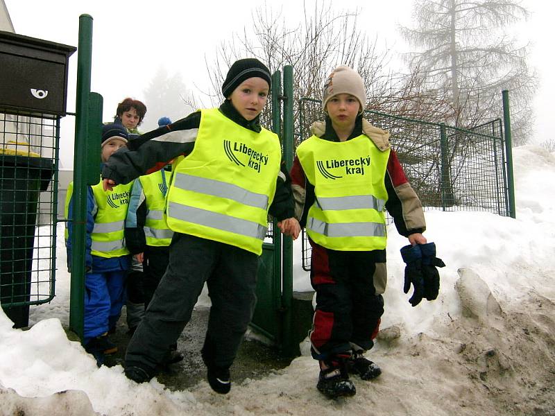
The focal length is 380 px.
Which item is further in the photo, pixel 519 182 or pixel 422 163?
pixel 519 182

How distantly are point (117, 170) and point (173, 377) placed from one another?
4.83 ft

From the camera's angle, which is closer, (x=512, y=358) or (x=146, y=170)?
(x=146, y=170)

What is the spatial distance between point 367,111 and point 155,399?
11.0ft

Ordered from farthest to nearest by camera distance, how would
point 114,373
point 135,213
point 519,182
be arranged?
1. point 519,182
2. point 135,213
3. point 114,373

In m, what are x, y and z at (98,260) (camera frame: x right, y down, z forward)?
(-1.33, 0.39, 2.86)

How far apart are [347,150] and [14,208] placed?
1.93 m

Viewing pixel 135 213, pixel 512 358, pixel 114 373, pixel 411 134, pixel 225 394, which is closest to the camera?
pixel 114 373

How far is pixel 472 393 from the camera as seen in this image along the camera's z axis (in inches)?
85.1

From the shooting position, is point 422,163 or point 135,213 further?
point 422,163

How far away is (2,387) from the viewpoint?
1437 millimetres

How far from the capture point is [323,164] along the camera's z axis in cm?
237

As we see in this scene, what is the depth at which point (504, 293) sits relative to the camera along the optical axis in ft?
10.7

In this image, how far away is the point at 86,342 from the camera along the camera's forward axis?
272 centimetres

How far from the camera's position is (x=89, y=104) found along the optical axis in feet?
7.27

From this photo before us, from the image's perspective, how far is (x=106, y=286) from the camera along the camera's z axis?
2.91 m

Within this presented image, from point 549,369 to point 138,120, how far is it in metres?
3.86

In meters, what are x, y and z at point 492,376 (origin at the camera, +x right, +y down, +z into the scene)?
(1.31, 1.03, 2.34)

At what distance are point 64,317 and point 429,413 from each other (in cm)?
273

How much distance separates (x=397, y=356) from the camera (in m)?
2.50

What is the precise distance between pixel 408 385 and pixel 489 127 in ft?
17.7

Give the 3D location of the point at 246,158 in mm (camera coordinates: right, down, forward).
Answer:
(-166, -266, 2064)

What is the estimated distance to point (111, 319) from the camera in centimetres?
307
